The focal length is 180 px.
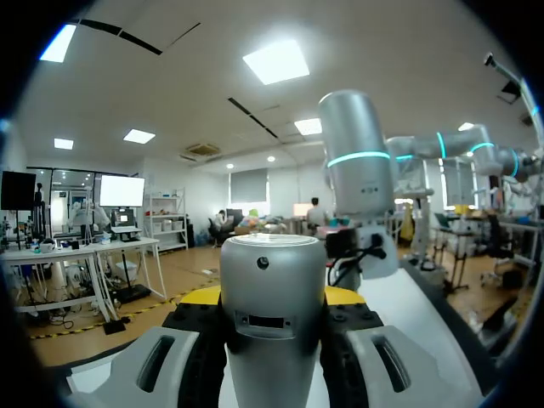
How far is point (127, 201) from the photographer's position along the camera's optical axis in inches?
62.63

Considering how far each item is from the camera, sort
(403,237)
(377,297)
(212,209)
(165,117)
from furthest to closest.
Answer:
(212,209)
(403,237)
(165,117)
(377,297)

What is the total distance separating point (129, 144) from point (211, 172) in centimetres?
319.0

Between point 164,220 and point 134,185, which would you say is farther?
point 164,220

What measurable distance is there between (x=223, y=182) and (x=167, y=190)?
2155 mm

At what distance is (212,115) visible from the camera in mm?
2581

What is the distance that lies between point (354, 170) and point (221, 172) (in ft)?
20.793

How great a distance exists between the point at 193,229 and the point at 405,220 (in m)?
5.905

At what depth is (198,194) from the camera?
539.3 centimetres

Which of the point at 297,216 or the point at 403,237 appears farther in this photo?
the point at 297,216

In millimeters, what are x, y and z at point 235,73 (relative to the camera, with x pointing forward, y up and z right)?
(1663, 1636, -482)

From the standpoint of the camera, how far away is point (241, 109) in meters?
2.458

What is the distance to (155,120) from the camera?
7.617 feet

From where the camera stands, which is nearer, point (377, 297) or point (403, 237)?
point (377, 297)

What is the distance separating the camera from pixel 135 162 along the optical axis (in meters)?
3.937

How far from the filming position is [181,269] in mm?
2834

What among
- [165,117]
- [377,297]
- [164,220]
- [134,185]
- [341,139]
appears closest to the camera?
[341,139]

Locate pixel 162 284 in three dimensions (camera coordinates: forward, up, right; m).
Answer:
(1.632, -0.847, -1.291)

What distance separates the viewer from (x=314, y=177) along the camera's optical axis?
5144mm

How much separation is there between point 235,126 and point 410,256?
143.47 inches

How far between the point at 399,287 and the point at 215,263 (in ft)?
11.206

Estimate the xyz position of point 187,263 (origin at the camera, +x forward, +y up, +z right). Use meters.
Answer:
(3.236, -1.078, -1.800)

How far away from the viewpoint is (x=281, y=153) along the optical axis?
4.483 m
